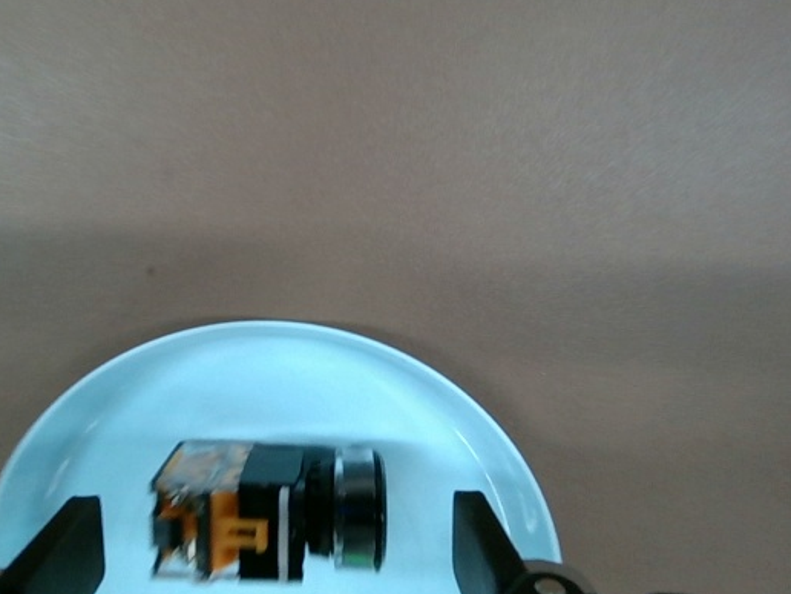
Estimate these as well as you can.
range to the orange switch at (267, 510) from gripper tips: 0.4cm
